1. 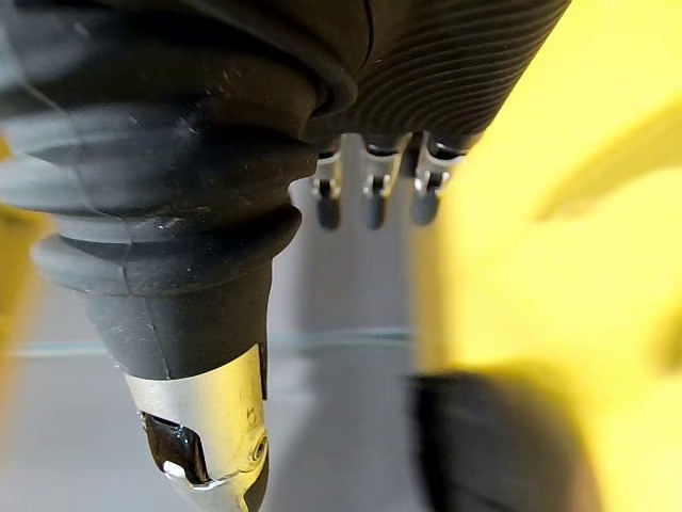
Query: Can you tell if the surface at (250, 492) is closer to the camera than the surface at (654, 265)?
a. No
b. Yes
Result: b
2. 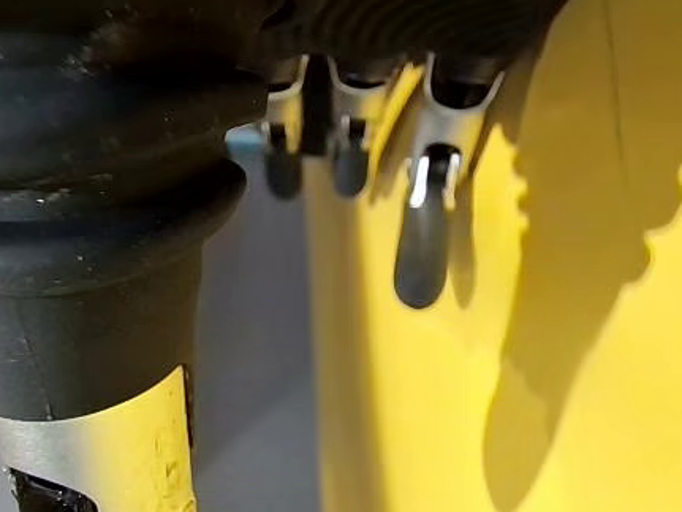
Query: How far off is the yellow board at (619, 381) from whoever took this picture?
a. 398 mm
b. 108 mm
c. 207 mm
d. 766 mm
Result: b
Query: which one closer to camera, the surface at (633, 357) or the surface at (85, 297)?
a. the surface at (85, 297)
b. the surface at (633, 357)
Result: a
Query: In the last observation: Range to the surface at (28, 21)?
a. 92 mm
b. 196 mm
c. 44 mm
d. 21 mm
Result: c
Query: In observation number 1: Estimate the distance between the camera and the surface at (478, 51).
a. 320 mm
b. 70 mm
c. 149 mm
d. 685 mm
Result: b
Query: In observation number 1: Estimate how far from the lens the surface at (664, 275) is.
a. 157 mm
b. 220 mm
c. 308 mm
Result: a
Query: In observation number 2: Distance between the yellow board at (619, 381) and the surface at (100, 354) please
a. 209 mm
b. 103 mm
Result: b
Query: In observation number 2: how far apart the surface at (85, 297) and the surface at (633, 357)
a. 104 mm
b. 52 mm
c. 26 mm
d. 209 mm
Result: a
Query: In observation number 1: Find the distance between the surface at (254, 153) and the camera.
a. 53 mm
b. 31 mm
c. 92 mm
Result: a
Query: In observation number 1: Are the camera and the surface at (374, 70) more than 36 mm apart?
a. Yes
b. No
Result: a
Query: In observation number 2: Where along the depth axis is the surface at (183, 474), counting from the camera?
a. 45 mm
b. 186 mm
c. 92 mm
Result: c
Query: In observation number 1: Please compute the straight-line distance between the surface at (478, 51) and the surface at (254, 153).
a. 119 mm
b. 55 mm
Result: b
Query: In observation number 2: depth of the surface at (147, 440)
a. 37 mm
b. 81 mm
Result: b
